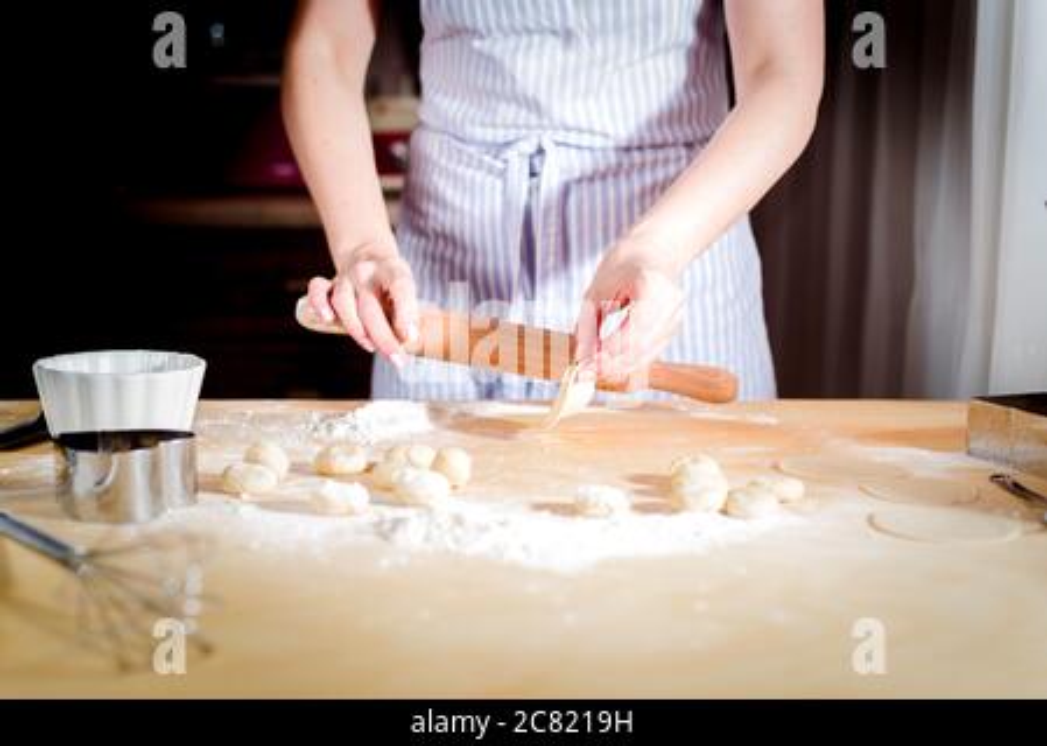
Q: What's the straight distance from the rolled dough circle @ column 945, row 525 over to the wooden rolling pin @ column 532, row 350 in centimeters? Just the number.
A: 43
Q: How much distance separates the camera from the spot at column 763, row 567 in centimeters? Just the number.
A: 135
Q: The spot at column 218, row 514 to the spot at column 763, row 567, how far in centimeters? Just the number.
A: 44
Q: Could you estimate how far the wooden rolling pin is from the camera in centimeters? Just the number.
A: 168
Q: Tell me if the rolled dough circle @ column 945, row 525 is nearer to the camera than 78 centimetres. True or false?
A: False
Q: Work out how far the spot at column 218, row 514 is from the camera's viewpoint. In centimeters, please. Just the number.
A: 145
